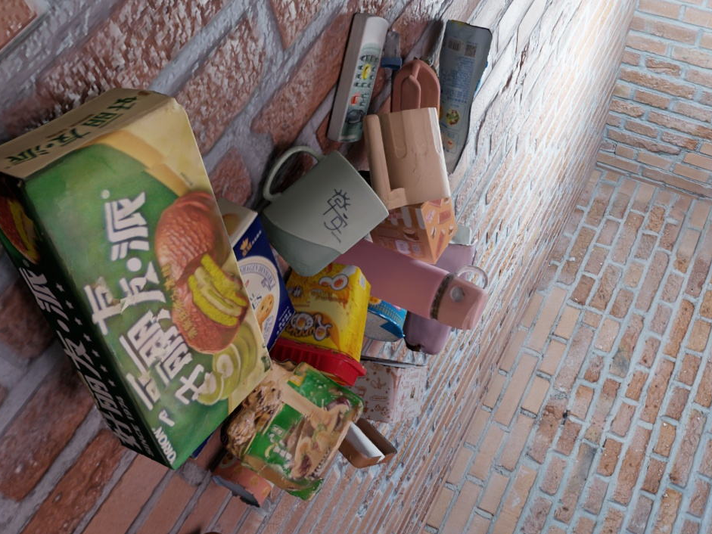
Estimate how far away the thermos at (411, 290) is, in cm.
88.4
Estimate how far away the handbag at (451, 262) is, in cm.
115.2
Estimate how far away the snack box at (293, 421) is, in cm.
74.0
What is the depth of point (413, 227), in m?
0.886
